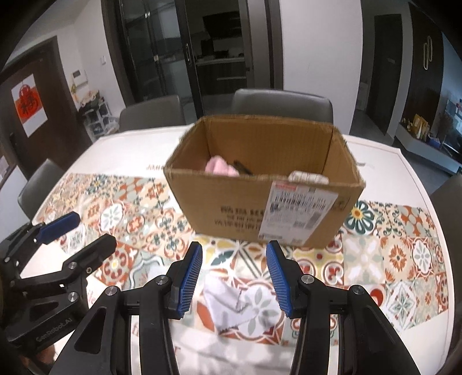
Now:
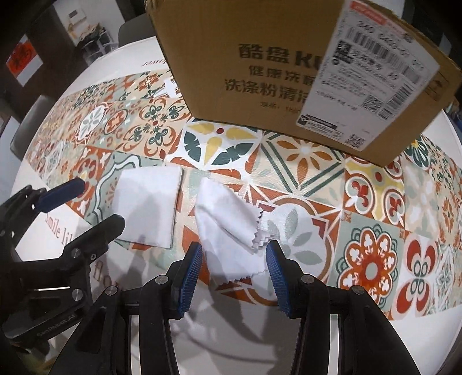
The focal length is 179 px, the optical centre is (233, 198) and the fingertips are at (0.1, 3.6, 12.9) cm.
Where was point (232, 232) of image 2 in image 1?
[224, 302]
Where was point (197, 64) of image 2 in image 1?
[197, 211]
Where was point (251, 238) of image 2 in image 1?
[235, 305]
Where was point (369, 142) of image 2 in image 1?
[306, 240]
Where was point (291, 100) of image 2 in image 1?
[252, 228]
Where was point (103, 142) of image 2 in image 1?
[128, 240]
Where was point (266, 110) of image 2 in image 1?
[239, 233]
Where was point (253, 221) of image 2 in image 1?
[235, 296]
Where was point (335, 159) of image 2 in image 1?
[286, 253]
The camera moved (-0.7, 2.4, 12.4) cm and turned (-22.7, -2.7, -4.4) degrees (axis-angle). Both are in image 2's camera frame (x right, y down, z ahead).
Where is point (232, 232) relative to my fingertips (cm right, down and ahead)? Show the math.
Match in image 1: (224, 302)
Lens distortion: too large to triangulate
Estimated depth ≈ 13.0 cm
Right of the camera = (x - centre x) * depth / focal length = (232 - 233) * 13.0 / 179 = -0.1 cm
Down from the camera = (y - centre y) * depth / focal length = (232 - 198) * 13.0 / 179 = 2.5 cm
From the fingertips = (right, down, depth) - fingertips = (-0.1, 2.5, 13.0) - (0.1, 3.6, 12.9) = (-0.2, -1.1, 0.1) cm
Would closing now pinch that exact spot? maybe
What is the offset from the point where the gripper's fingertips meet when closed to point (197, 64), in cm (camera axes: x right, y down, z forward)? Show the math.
Match in image 1: (197, 211)
Lens distortion: too large to triangulate
Estimated depth ≈ 10.9 cm
Right of the camera ≈ -2.9 cm
Down from the camera ≈ -10.6 cm
From the fingertips = (right, down, depth) - fingertips = (-2.9, -10.6, 10.9) - (0.1, 3.6, 12.9) = (-3.0, -14.2, -2.0) cm
Would closing now pinch that exact spot? no
